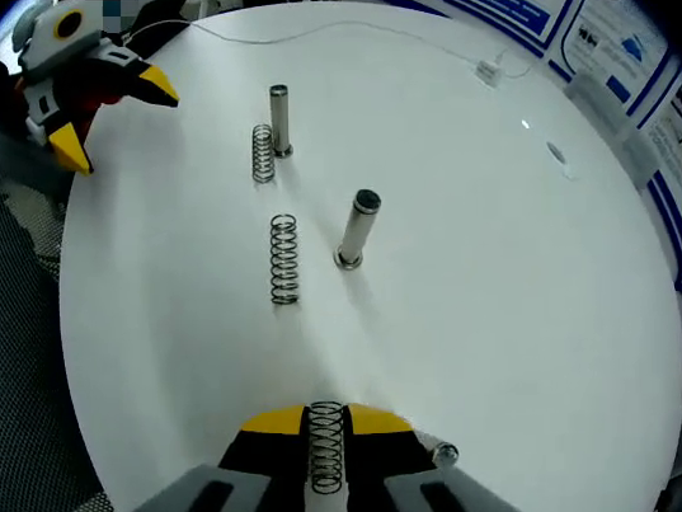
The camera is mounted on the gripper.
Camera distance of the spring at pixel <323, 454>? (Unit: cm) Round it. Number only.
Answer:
11
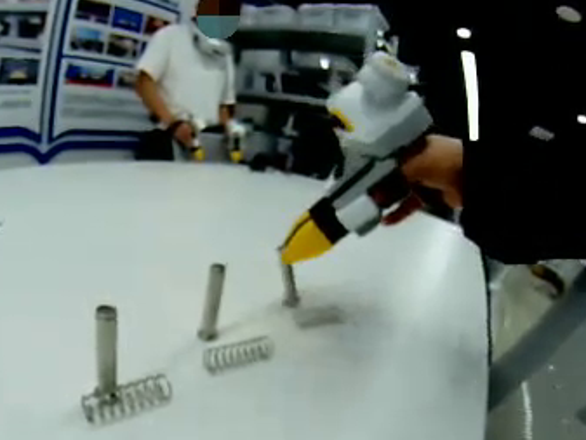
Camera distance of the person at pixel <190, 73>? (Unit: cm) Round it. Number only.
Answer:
156
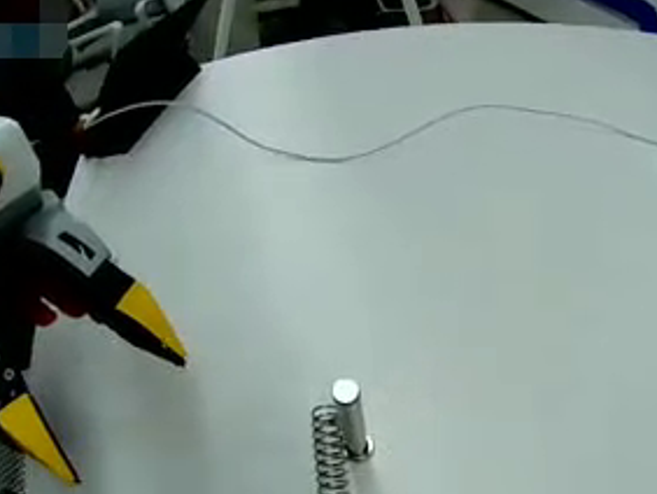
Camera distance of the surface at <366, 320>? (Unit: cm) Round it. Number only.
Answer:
30
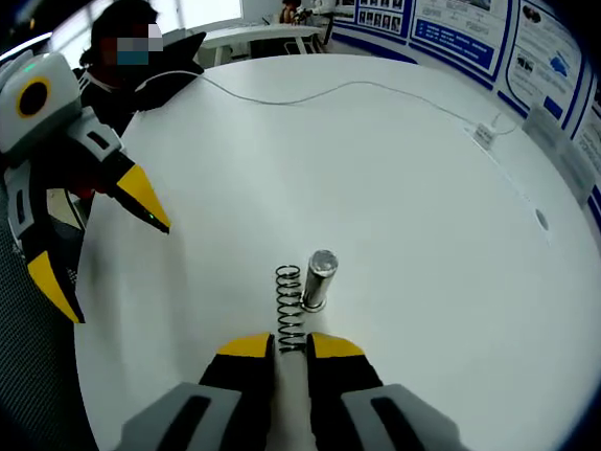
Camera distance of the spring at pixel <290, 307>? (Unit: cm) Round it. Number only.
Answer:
13
